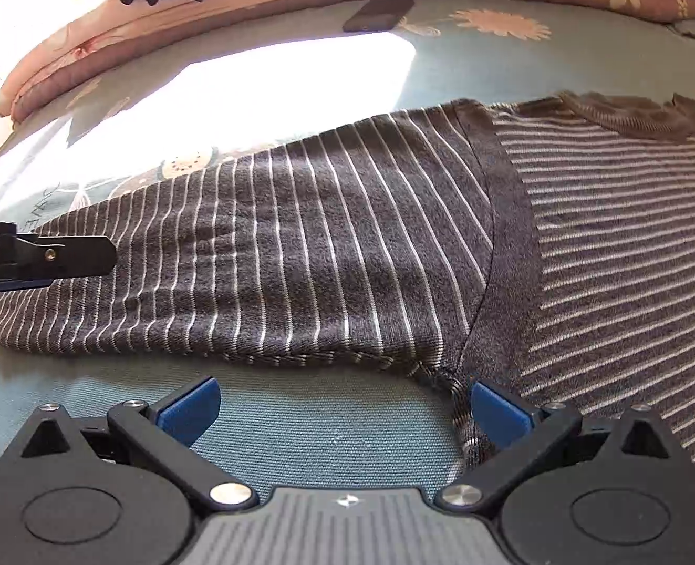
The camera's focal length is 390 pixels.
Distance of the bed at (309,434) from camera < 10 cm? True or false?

false

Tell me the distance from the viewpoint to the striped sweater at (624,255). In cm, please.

about 20.3 cm

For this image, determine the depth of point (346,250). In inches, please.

about 8.8 in

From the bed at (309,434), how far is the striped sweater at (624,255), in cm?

about 21.5 cm

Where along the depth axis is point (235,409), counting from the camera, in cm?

about 18.7 cm

